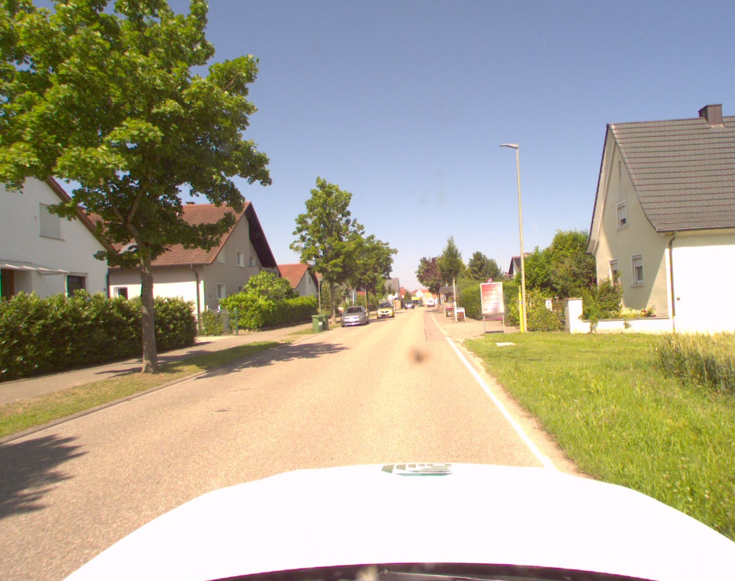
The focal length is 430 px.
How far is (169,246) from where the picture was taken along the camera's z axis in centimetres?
1306

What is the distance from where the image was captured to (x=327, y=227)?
34.6 meters

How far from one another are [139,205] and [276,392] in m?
6.40

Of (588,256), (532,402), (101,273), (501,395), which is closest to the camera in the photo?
(532,402)

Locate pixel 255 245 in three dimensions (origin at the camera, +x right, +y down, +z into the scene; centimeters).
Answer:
(-959, -386, 3934)

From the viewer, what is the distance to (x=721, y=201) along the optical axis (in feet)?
55.3

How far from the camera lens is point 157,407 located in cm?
744

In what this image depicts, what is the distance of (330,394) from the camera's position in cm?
735

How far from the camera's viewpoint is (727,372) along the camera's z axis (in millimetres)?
5838

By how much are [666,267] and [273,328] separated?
80.9ft

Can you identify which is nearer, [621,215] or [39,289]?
[39,289]

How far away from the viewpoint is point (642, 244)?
18.5m

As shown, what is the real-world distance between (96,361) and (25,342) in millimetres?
2581

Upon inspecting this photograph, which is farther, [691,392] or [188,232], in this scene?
[188,232]

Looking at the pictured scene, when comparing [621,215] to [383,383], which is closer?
[383,383]

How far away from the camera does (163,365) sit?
43.6ft

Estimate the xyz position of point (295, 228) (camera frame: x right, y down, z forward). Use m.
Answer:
(-5.57, -4.84, 35.48)

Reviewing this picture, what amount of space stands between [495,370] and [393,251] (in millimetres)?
48271

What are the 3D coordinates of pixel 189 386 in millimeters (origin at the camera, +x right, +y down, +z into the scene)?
(-3732, 2026, 9620)

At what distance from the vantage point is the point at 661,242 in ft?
55.4

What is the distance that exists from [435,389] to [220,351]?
1179cm

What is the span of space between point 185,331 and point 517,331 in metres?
14.4

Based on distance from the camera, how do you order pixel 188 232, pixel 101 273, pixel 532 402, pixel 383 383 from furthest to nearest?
pixel 101 273 → pixel 188 232 → pixel 383 383 → pixel 532 402
